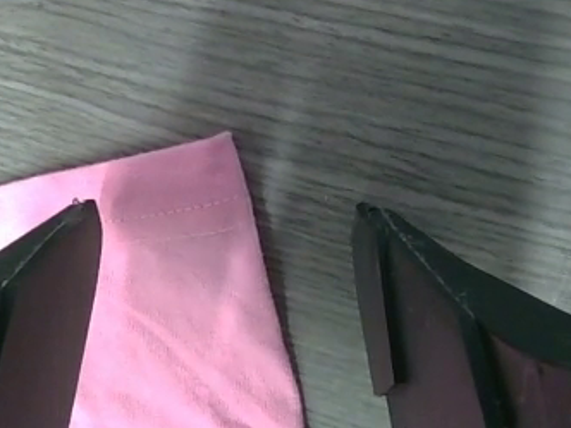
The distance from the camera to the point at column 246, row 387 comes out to 17.1 cm.
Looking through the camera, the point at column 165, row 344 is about 17.3 cm away.
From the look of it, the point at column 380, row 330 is 13.0 cm from the camera.
